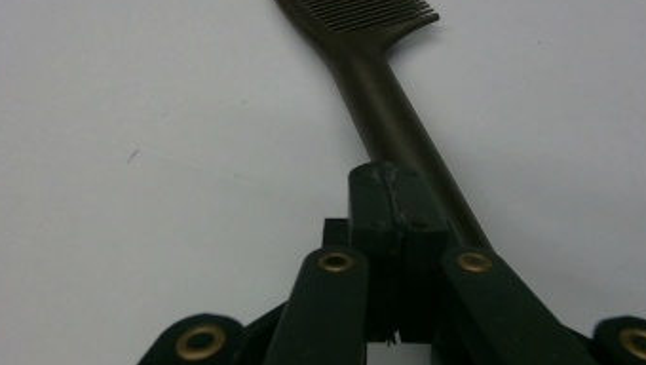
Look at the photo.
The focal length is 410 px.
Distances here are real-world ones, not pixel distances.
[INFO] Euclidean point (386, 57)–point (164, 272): 10.5 cm
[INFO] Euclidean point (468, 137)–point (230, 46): 10.0 cm
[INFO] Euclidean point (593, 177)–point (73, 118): 18.4 cm
